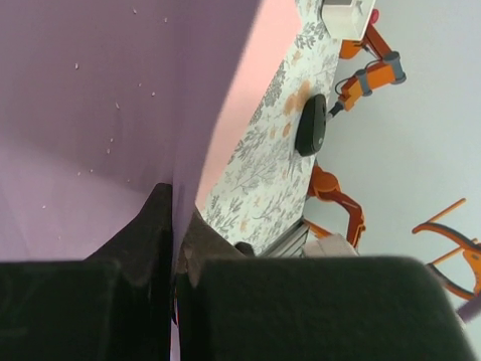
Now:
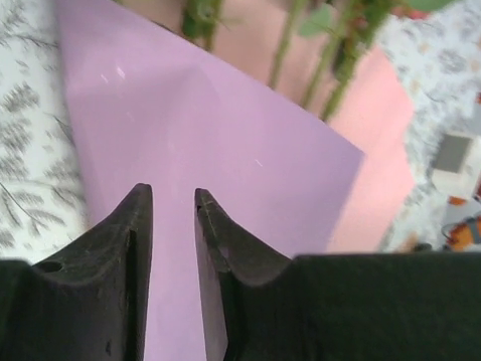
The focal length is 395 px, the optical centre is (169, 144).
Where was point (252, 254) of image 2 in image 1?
on the gripper
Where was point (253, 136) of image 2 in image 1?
out of view
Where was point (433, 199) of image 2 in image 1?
[324, 43]
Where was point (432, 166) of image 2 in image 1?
[322, 2]
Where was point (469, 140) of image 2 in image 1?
out of view
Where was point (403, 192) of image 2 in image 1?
[293, 29]
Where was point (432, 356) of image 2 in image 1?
on the gripper
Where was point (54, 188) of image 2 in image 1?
out of view
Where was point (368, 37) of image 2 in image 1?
out of view
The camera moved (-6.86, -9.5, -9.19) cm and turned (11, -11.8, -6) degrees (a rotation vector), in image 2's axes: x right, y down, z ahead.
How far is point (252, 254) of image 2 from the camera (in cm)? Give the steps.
In image 1: it moves with the camera, so can't triangulate
Depth by eye ≈ 8.1 cm
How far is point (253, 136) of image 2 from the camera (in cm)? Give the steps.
In image 1: out of view, so can't triangulate
Depth by eye ≈ 25.0 cm
